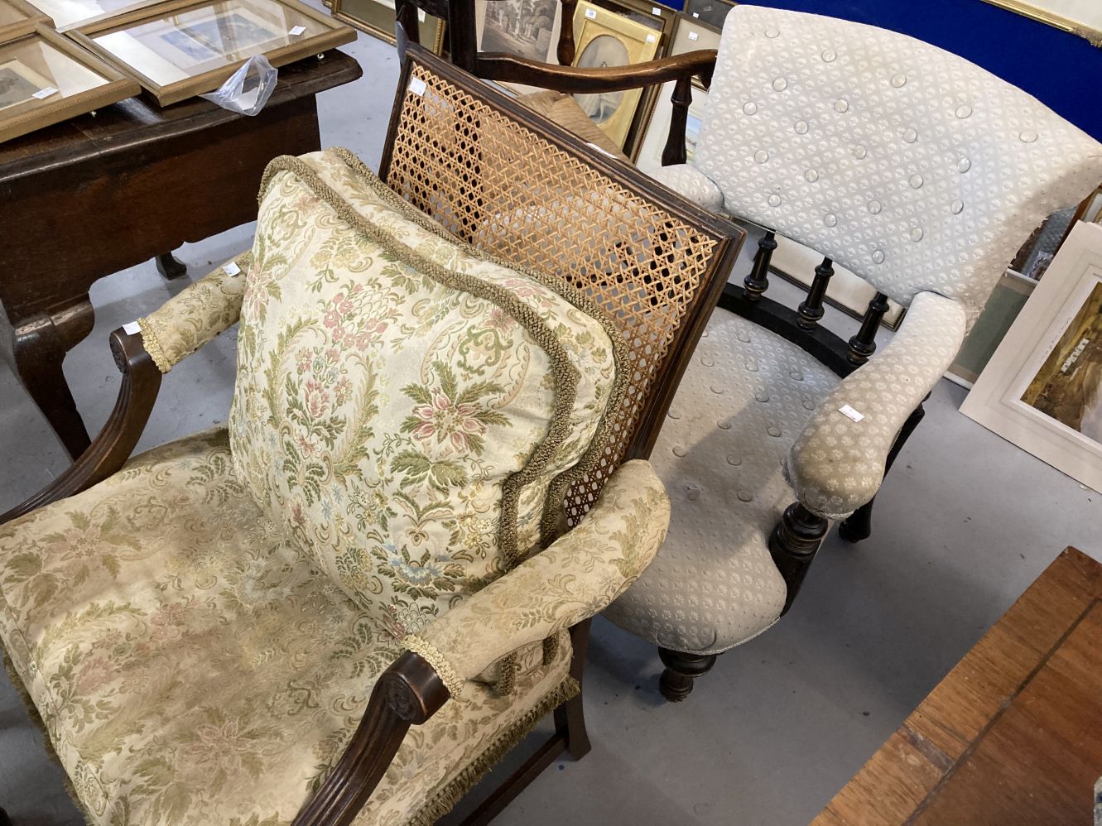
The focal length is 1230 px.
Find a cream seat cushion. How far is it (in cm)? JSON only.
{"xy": [724, 488], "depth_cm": 172.6}
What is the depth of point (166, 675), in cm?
141.0
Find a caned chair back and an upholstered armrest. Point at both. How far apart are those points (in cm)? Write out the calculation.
Caned chair back: at (565, 229), depth ≈ 146.0 cm
Upholstered armrest: at (555, 580), depth ≈ 132.4 cm
Offset in the image plane ≈ 39.9 cm
Depth offset = 146.0 - 132.4 = 13.6 cm
Distance = sqrt(offset in the image plane^2 + depth offset^2) = sqrt(39.9^2 + 13.6^2) = 42.2 cm
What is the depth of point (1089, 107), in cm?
213.2
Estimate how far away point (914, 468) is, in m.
2.379
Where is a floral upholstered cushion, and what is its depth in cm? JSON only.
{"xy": [408, 391], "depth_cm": 133.3}
